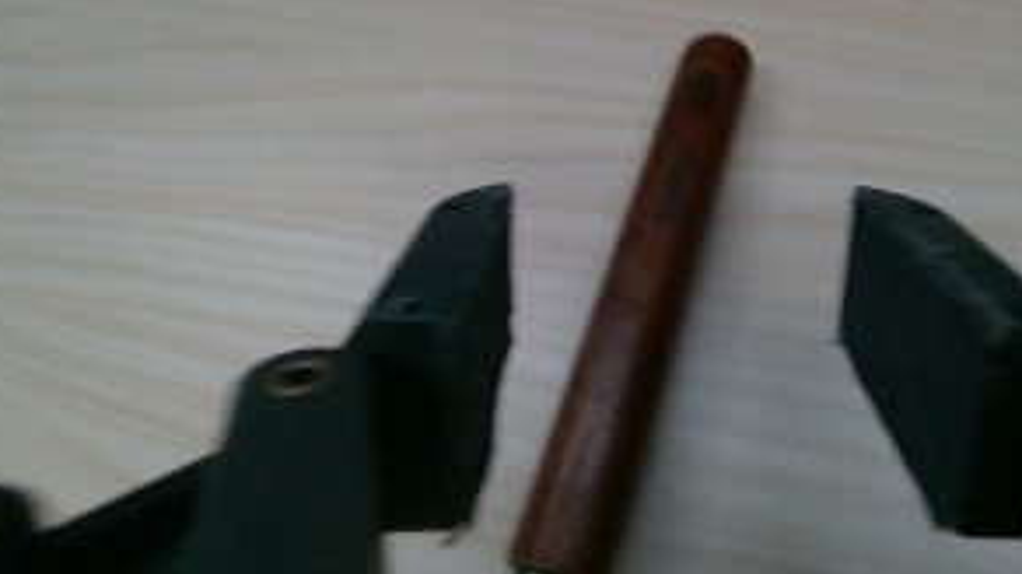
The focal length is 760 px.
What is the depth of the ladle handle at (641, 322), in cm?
14.5
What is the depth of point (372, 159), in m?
0.188
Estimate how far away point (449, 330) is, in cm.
7.2
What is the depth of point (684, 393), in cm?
15.0
